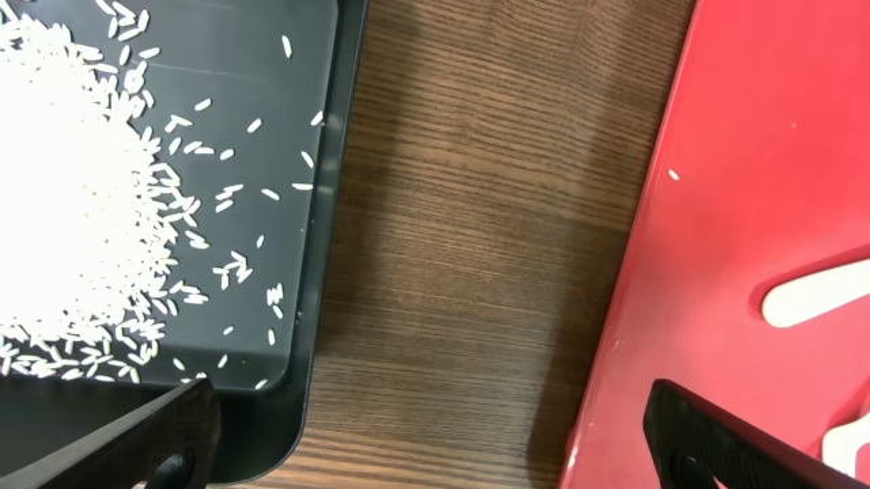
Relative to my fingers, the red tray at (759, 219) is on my right.
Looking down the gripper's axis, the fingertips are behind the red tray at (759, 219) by 122 millimeters.
